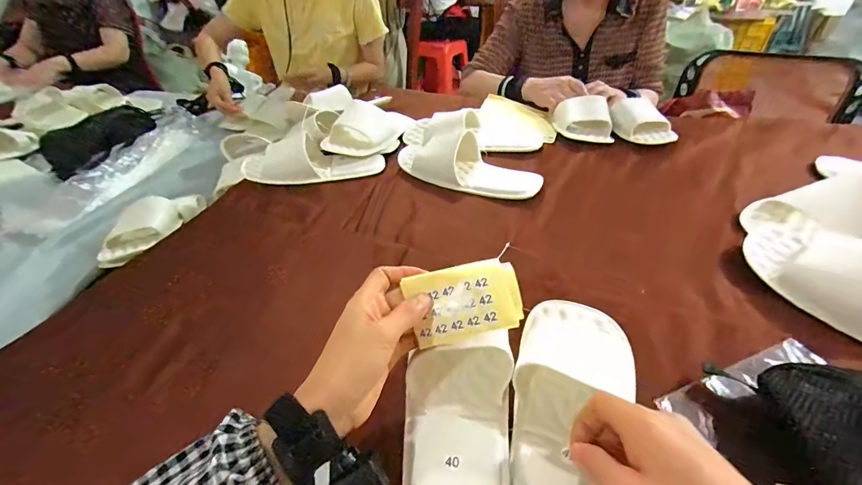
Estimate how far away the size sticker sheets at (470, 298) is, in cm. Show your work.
Opposite edges: (404, 298), (515, 272)
Physical size across the view ≈ 9.5 cm
Apparent size = sqrt((515 - 404)^2 + (298 - 272)^2) = 114 px
Focal length ≈ 380 px
Depth = focal length * physical size / apparent size = 380 * 9.5 / 114 = 31.7 cm
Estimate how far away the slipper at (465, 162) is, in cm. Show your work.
Opposite edges: (399, 151), (543, 183)
Physical size across the view ≈ 24.1 cm
Apparent size = sqrt((543 - 399)^2 + (183 - 151)^2) = 148 px
Depth = focal length * physical size / apparent size = 380 * 24.1 / 148 = 61.9 cm
